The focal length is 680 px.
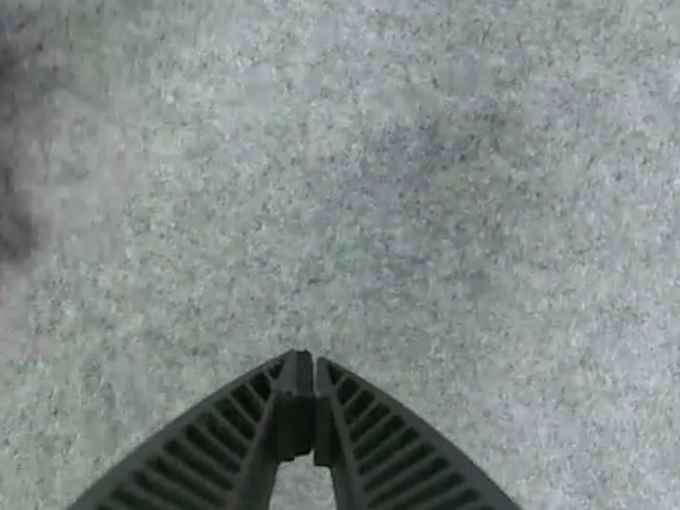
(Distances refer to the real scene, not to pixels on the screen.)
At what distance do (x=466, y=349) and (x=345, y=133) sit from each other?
0.347 feet

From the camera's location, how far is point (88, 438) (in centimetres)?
26.2

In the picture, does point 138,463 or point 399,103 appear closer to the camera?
point 138,463

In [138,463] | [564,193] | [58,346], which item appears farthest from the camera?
[564,193]

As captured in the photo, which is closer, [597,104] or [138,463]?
[138,463]

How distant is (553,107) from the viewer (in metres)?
0.307

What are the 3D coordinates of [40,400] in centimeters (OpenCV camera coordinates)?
(-11.3, 5.5, 26.1)

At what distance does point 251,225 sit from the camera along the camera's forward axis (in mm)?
279

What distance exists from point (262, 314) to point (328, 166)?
6.8 cm

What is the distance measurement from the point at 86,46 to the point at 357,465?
0.231 m

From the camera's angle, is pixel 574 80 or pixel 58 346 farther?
pixel 574 80

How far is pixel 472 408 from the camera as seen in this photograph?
28.8 centimetres

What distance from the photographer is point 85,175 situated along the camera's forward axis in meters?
0.269

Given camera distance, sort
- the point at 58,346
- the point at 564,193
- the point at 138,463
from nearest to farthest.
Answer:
the point at 138,463 < the point at 58,346 < the point at 564,193

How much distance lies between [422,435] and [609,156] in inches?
9.59

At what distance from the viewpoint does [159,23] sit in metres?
0.281

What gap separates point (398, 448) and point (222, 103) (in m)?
0.205

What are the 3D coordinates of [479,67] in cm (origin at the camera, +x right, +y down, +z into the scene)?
(6.2, -8.4, 30.3)

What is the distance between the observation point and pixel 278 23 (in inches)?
11.41

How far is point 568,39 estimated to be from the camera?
0.312 metres

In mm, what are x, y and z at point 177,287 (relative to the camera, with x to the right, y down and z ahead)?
(-64, 13, 272)

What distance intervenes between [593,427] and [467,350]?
0.067 m

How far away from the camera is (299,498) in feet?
0.894
